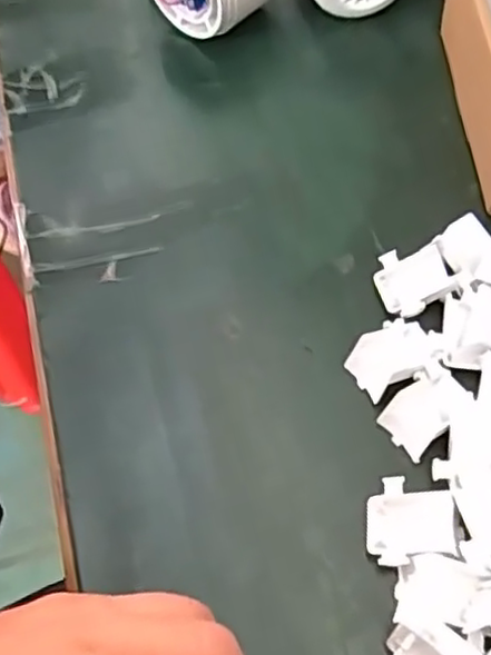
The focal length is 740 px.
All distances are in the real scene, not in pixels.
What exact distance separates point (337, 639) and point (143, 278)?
0.529 ft

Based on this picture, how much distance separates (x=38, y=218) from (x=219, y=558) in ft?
0.546

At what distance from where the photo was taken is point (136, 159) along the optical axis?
35.1 cm

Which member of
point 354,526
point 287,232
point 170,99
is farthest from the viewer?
point 170,99

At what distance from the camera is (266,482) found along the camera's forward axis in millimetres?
271

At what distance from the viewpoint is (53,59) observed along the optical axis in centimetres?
38.7

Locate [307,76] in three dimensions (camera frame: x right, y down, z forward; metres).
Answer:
(0.033, -0.130, 0.383)

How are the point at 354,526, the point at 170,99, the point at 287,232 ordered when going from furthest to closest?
1. the point at 170,99
2. the point at 287,232
3. the point at 354,526

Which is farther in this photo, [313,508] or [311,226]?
[311,226]

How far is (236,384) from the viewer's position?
0.291 metres

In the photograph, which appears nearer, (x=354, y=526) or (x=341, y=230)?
(x=354, y=526)

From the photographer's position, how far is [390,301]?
0.299 m

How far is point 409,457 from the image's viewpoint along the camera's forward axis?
0.886 ft

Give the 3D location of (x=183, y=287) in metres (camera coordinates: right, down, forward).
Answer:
(-0.026, -0.017, 0.315)

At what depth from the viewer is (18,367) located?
3.533 ft

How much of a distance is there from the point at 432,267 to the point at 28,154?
0.197m

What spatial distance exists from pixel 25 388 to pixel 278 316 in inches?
34.59

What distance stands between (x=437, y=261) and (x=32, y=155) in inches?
7.70

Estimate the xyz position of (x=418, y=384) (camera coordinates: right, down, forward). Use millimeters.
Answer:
(65, 21, 275)

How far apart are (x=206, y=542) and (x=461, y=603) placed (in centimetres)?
8.8

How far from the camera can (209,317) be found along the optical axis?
0.306 metres

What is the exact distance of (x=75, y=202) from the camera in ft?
1.103

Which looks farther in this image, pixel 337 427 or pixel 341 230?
pixel 341 230
